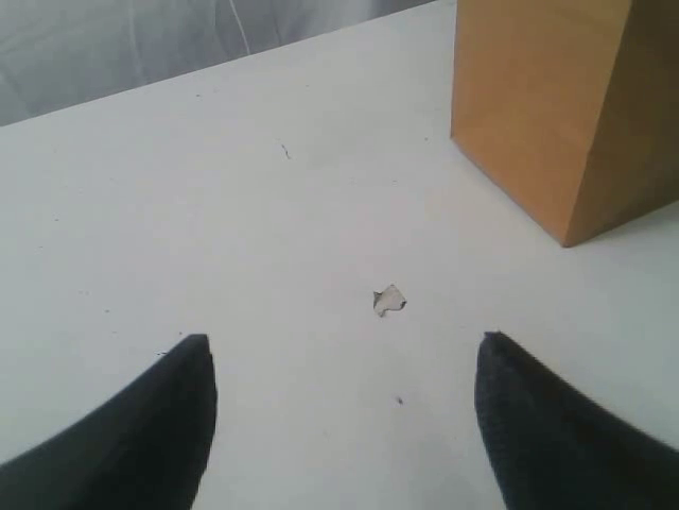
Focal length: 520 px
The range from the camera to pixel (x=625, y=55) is 252mm.
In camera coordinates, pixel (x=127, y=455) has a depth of 75mm.
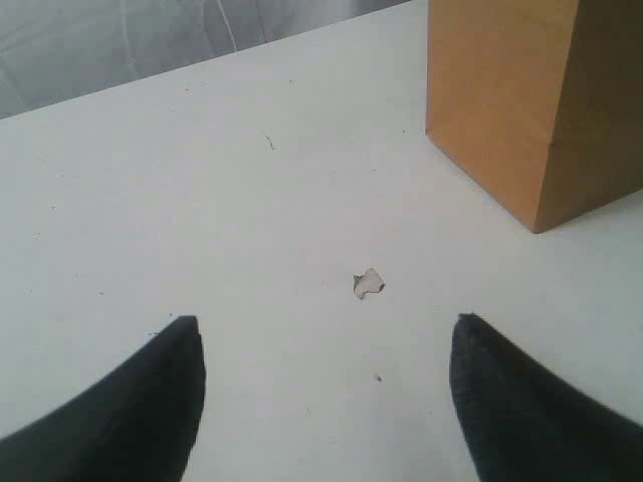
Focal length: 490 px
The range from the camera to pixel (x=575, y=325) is 277mm.
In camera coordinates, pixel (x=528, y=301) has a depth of 295mm.
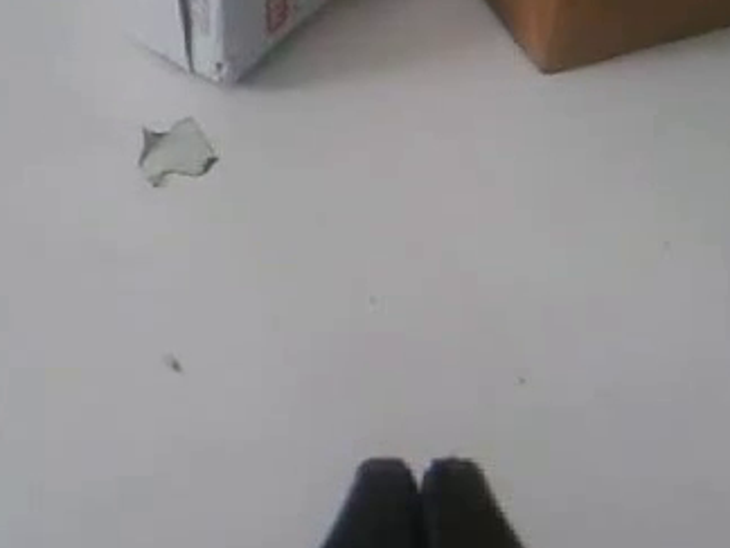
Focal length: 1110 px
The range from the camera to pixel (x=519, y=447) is 251mm.
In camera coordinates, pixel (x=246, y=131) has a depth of 309mm.
